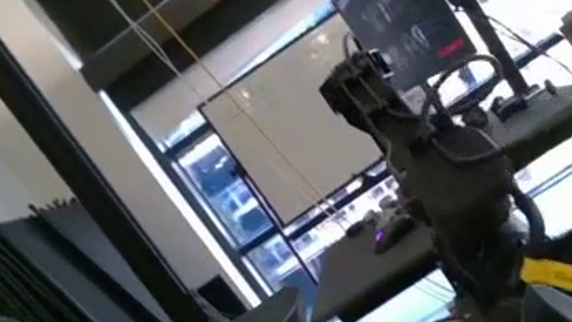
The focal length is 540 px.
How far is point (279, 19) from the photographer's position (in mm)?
3576

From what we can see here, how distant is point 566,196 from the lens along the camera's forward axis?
9.968ft

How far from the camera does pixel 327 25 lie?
3307 millimetres

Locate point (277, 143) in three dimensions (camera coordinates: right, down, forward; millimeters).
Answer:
(-36, -100, 3368)

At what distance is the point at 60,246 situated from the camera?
3044 millimetres

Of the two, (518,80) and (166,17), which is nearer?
(518,80)

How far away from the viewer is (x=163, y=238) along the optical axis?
11.580ft

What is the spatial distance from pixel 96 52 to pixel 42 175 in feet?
2.757

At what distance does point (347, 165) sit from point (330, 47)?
28.04 inches

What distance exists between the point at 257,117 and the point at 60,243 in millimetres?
1297

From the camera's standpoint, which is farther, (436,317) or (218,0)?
(218,0)

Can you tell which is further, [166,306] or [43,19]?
[43,19]

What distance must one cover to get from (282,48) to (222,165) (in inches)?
33.73

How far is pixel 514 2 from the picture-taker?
10.720 ft

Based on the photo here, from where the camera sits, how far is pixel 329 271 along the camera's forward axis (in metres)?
1.406

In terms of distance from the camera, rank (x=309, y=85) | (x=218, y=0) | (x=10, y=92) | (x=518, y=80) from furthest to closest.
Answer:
(x=218, y=0), (x=309, y=85), (x=518, y=80), (x=10, y=92)

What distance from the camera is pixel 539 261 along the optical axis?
0.331 m

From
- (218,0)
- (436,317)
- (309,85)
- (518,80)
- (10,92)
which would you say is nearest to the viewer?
(10,92)

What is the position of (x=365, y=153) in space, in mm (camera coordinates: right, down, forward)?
(500, -44, 3309)

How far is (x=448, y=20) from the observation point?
1.135 meters

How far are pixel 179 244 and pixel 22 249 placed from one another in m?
0.922

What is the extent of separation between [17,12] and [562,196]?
11.314 feet

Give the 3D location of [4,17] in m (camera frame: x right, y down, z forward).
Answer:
(-1.636, -0.830, 3.548)
